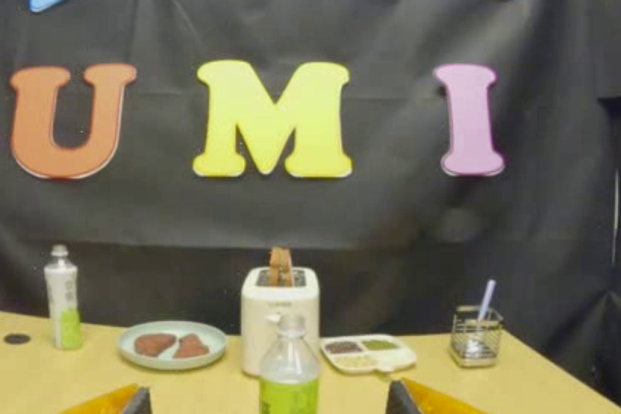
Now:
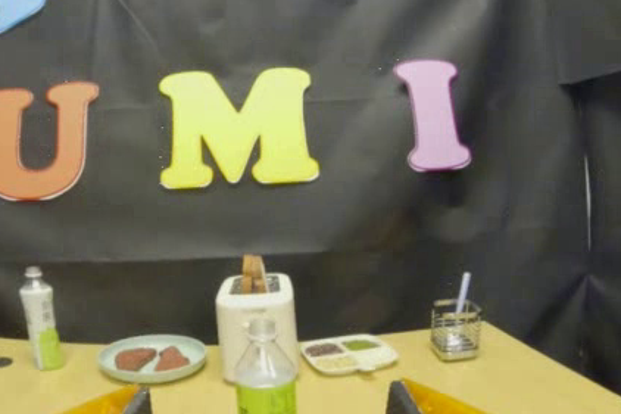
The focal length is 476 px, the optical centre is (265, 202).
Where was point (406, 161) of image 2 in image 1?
[440, 164]
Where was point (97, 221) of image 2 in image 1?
[127, 204]
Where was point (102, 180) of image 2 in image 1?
[134, 163]
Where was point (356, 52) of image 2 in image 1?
[397, 51]
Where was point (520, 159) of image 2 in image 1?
[552, 170]
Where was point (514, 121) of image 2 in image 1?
[549, 131]
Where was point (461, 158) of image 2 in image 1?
[494, 164]
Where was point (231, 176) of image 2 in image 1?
[264, 167]
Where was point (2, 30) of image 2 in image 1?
[42, 8]
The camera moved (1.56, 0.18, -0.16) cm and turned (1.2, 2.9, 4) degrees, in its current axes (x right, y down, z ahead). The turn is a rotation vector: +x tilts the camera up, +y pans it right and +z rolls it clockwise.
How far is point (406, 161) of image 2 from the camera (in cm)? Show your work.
Same point in image 1: (440, 164)
Lens distortion: too large to triangulate
Depth ≈ 103.8 cm
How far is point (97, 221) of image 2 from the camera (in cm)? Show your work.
Same point in image 1: (127, 204)
Lens distortion: too large to triangulate
Depth ≈ 99.9 cm
